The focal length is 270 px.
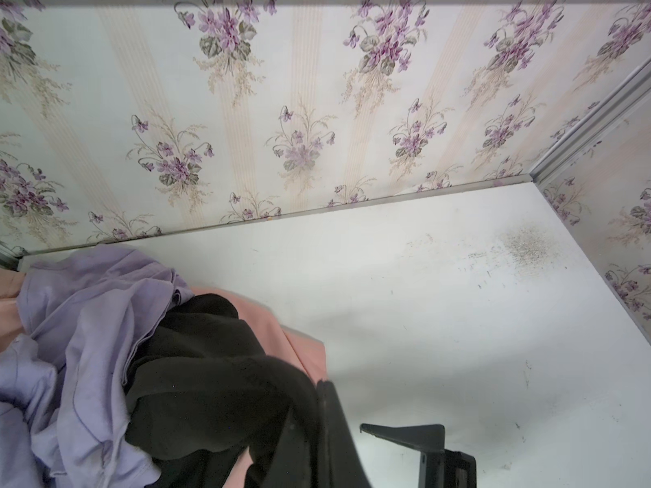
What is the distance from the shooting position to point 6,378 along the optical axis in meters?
0.28

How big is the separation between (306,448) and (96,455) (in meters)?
0.32

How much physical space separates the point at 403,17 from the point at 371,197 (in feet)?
1.09

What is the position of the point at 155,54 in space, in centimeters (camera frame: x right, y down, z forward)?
(-20.6, -21.5, 32.2)

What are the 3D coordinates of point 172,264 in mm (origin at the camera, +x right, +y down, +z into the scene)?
(-276, 34, 487)

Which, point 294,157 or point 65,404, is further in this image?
point 294,157

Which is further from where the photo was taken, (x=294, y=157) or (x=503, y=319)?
(x=503, y=319)

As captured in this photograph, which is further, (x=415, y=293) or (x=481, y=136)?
(x=481, y=136)

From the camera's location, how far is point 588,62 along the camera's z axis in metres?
0.51

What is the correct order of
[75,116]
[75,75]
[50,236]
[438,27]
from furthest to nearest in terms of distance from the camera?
[50,236], [438,27], [75,116], [75,75]

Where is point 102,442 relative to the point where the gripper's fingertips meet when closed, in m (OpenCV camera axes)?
(-0.210, 0.128, 0.163)

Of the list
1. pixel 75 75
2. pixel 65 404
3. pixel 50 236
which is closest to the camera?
pixel 65 404

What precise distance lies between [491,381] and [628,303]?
1.491 feet

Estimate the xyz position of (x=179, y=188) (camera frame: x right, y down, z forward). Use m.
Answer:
(-0.258, -0.091, 0.473)

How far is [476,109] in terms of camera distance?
534 millimetres

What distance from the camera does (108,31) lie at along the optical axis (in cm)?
29.4

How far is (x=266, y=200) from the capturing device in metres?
0.55

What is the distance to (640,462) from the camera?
0.46 m

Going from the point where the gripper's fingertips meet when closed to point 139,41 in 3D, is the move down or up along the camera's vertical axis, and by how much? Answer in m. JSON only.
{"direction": "up", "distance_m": 0.269}

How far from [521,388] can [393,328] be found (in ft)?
0.77

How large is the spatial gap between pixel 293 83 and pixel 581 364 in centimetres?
68.0

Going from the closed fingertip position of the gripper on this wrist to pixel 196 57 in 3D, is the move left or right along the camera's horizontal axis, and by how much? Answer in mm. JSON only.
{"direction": "left", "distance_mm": 158}

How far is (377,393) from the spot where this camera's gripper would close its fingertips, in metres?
0.40

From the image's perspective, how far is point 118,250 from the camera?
0.47 meters

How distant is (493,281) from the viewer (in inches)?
22.52

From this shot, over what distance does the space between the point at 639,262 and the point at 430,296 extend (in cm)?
49.8

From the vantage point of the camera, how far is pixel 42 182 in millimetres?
398
